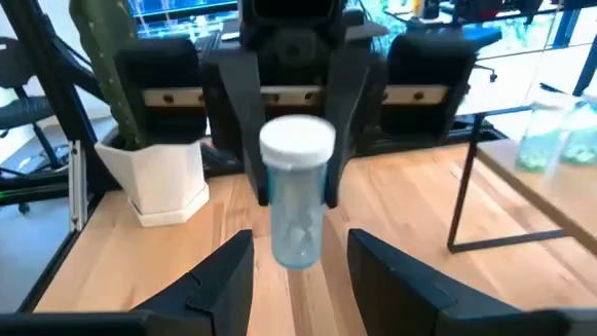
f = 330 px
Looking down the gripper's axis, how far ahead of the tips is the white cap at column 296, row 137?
roughly 0.8 in

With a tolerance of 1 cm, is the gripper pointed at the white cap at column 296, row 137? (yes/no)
no

